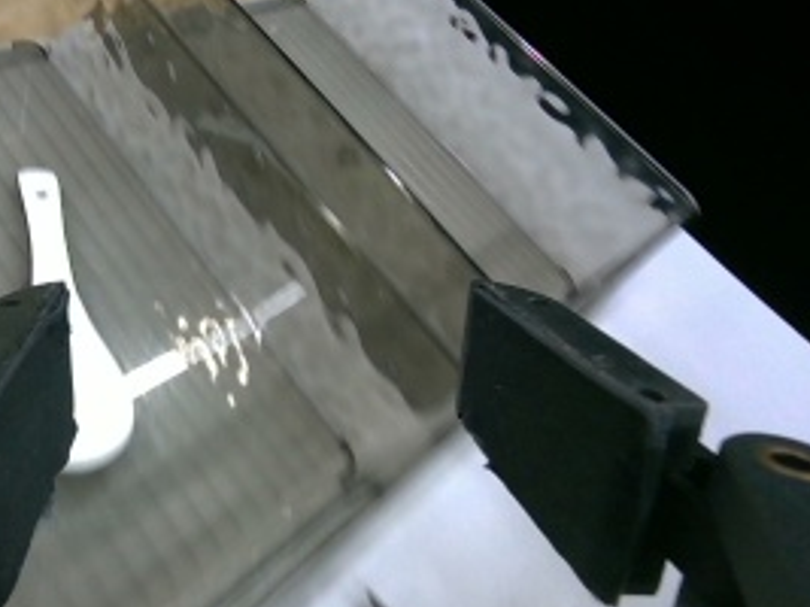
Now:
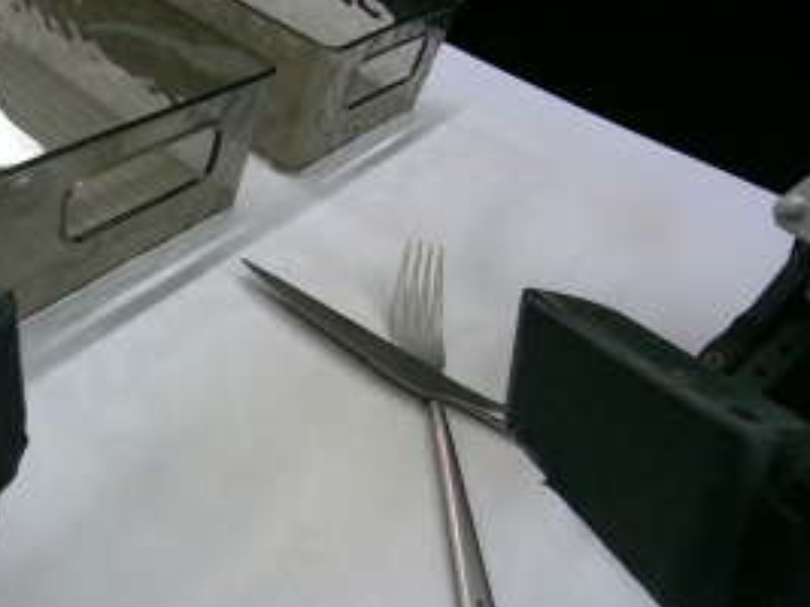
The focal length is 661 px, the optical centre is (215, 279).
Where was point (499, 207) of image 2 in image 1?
hidden
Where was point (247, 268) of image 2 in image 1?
[365, 595]
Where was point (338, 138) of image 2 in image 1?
hidden
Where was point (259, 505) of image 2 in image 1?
out of view
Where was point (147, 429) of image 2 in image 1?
out of view
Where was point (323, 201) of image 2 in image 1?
[459, 466]
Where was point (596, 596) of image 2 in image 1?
out of view
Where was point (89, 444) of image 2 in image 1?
out of view
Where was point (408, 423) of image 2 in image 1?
out of view
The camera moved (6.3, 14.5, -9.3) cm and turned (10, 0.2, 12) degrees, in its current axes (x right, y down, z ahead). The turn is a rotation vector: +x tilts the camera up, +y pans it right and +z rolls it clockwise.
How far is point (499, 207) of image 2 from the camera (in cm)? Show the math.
Match in image 1: hidden, so can't triangulate
Depth ~ 38.6 cm
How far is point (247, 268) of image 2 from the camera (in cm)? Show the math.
Match in image 1: (365, 595)
Lens distortion: small
With the camera's turn undone = (365, 595) rotated by (-10, -0.2, -12) degrees = (460, 706)
Disparity in y = 706 - 268 = 438 px
Pixels from centre = 706 - 279 = 427 px
Depth = (focal length * move down - pixels from centre * move ahead) / disparity = (661 * 14.5 - 427 * (-9.3)) / 438 = (9584.5 - (-3971.1)) / 438 = 13555.6 / 438 = 30.9 cm
